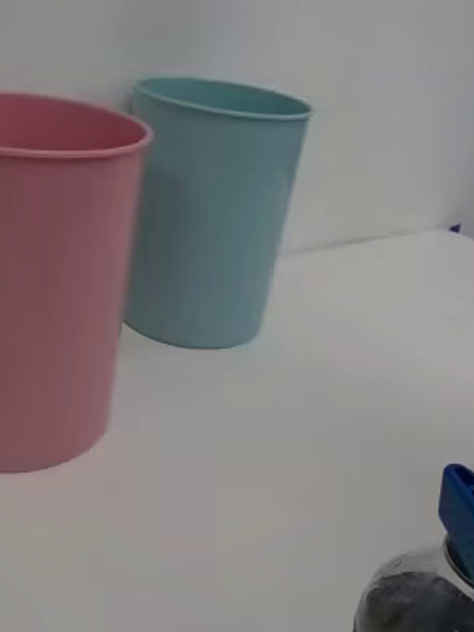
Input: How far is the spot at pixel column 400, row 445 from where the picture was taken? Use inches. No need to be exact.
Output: 22 in
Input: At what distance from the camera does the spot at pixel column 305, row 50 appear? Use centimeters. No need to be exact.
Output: 75 cm
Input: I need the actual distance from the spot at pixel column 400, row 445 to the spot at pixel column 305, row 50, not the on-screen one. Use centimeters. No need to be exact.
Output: 44 cm
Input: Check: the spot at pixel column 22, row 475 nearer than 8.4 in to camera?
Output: Nope
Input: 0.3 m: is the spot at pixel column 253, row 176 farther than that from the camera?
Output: Yep
